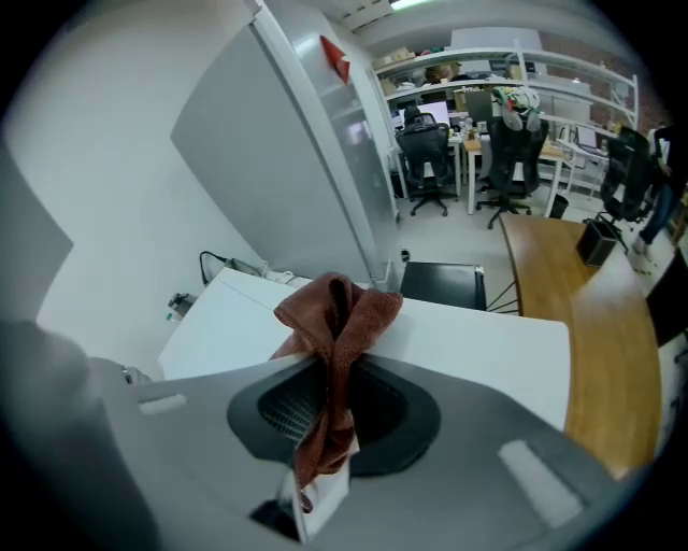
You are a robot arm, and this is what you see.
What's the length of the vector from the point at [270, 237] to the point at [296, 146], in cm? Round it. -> approximately 37 centimetres
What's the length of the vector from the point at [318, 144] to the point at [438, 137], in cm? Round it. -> approximately 144 centimetres
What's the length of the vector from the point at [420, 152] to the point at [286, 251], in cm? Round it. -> approximately 145 centimetres
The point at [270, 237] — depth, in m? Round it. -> approximately 0.60 metres
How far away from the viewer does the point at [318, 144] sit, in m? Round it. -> approximately 0.30 metres
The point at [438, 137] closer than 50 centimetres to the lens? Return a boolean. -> false
